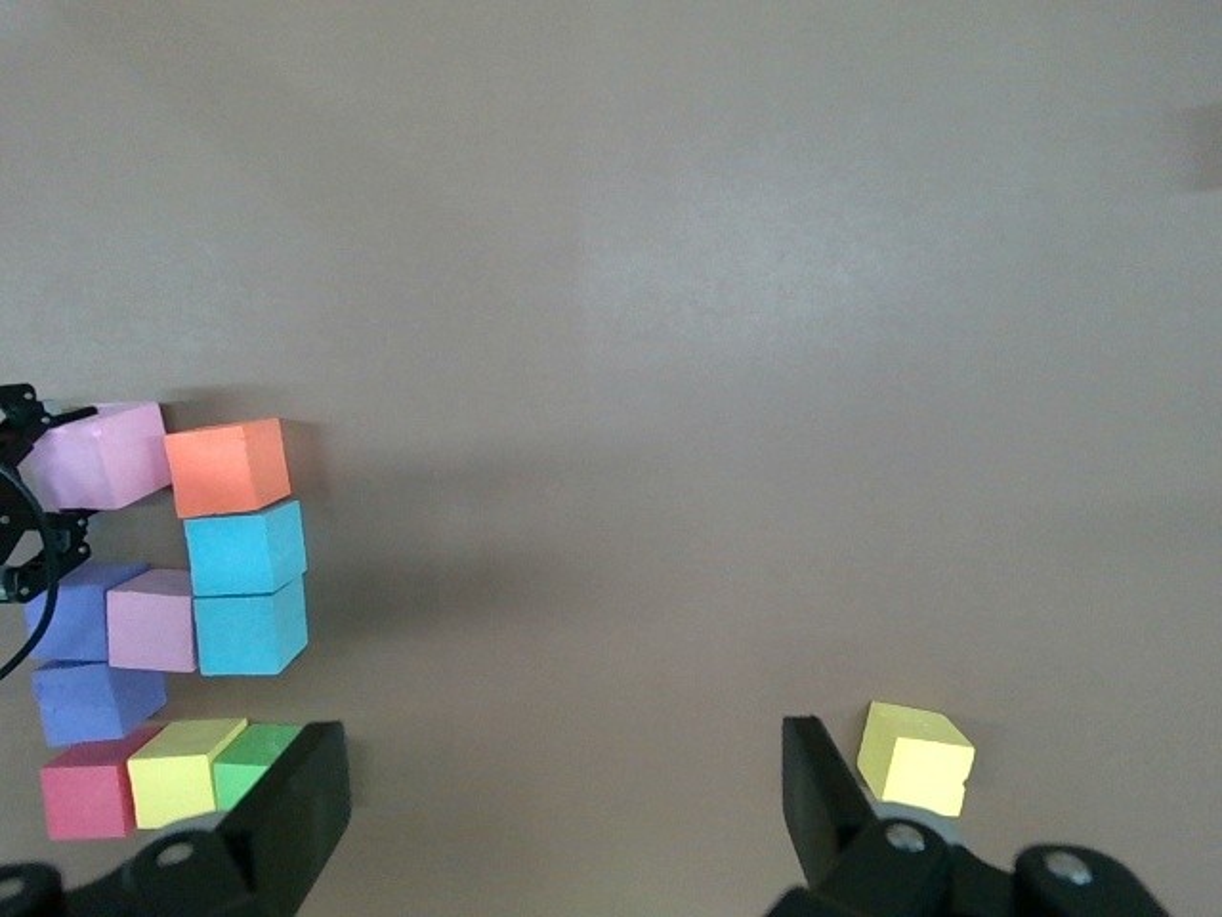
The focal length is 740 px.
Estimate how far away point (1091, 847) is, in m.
0.635
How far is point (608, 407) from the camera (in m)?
0.581
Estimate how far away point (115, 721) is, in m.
0.559
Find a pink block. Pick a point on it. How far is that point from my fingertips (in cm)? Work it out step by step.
Where the fingertips would meet: at (566, 730), depth ≈ 16.4 cm
Pink block: at (149, 621), depth ≈ 54.8 cm
Forward = object depth − fingertip depth = 54.8 − 16.4 = 38.4 cm
Right of the fingertips ≈ -33.7 cm
Down from the fingertips ≈ 6.0 cm
Distance = √(forward² + right² + down²) = √(38.4² + (-33.7)² + 6.0²) = 51.4 cm
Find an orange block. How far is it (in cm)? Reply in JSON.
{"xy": [230, 467], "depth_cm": 53.0}
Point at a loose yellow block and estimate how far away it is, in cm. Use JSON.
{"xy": [917, 757], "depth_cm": 56.1}
